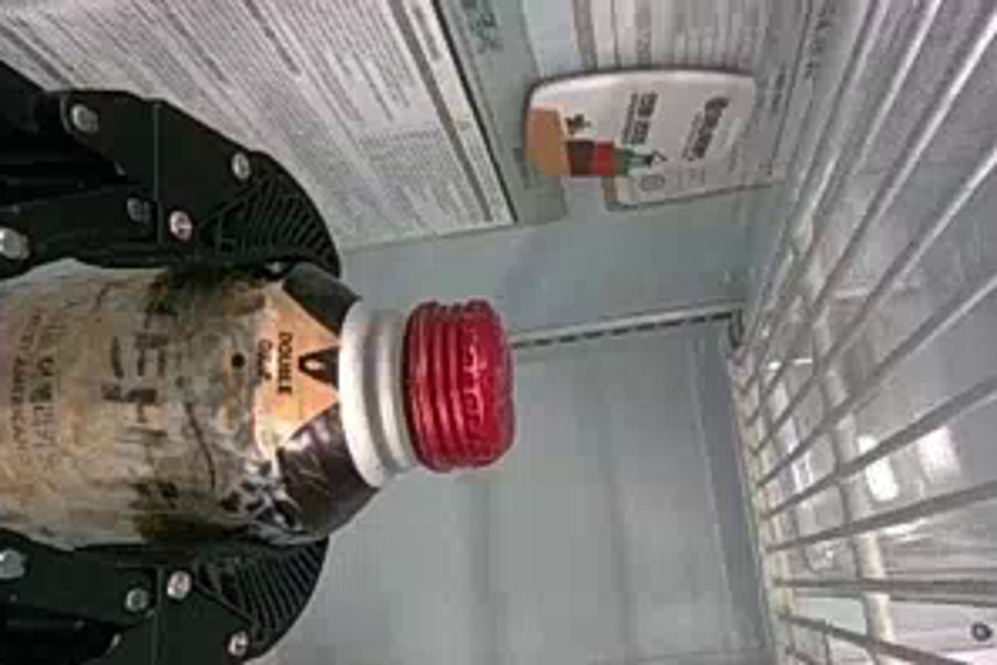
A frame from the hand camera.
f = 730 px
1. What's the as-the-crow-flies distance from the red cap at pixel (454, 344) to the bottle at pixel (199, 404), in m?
0.05 metres
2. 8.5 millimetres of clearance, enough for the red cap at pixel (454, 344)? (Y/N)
N
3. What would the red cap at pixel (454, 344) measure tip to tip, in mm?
31 millimetres
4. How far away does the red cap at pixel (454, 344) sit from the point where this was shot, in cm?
14 centimetres
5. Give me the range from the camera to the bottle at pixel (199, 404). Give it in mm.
131 millimetres
